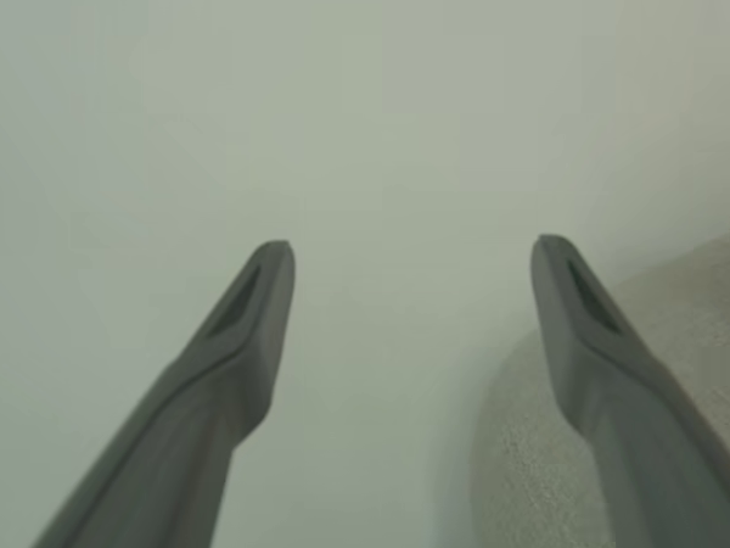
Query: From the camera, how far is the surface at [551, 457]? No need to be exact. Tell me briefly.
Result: Around 23 cm.
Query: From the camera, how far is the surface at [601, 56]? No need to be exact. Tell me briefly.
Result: Around 33 cm.
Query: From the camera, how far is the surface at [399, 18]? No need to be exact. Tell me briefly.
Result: Around 31 cm.
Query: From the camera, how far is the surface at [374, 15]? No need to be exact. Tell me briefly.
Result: Around 31 cm.
